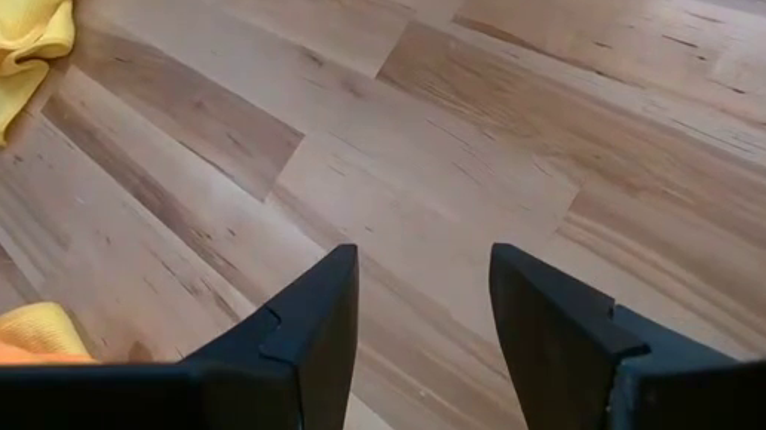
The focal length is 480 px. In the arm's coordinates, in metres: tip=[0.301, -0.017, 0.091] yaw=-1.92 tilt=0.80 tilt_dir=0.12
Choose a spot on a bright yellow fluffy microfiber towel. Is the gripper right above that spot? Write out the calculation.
Bright yellow fluffy microfiber towel: pixel (9, 8)
Where the gripper would land: (518, 302)
Error right in the image ≈ -0.360 m
Error up in the image ≈ 0.232 m
Image right, in the arm's axes = (cos(yaw), sin(yaw)) = (cos(-1.92), sin(-1.92)) = (-0.342, -0.940)
Image up, in the arm's axes = (-sin(yaw), cos(yaw)) = (0.940, -0.342)
Move = error right * image right + error up * image up = -0.360 * (-0.342, -0.940) + 0.232 * (0.940, -0.342) = (0.341, 0.259) m
New position = tip + move = (0.301, -0.017) + (0.341, 0.259) = (0.642, 0.242) m
Length of the move = sqrt(0.341^2 + 0.259^2) = 0.428 m
Lined up (within 0.02 m)? 0.428 >= 0.02, so no
